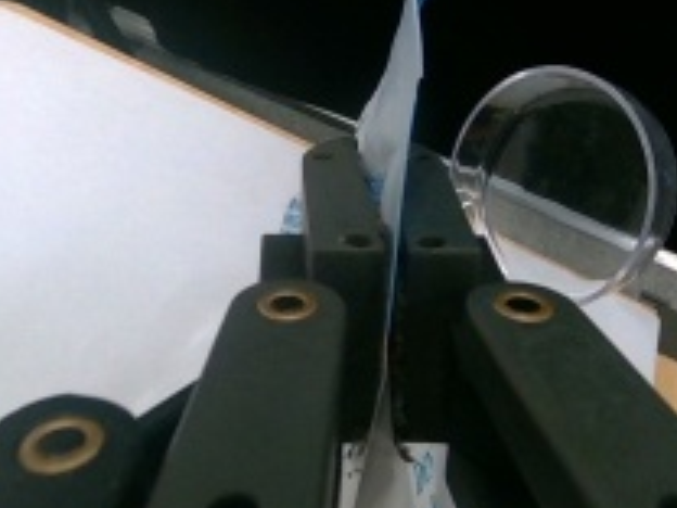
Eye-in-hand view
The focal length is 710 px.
Q1. Compared to pixel x=411, y=369, how much farther from the lens is pixel x=50, y=249? Reply in plain English.
A1. The gap is 26.4 cm.

Q2. Compared to the dish at x=564, y=174, how much farther from the lens is pixel x=655, y=301? Reply in plain English.
A2. The gap is 23.3 cm.

Q3. Compared to pixel x=649, y=170, how much farther from the lens is pixel x=40, y=157? Reply in plain English.
A3. The gap is 19.9 cm.

Q4. I want to know how far pixel x=268, y=333 is from the camera. Reply in plain English.
A4. The camera is 7.3 cm from pixel x=268, y=333.

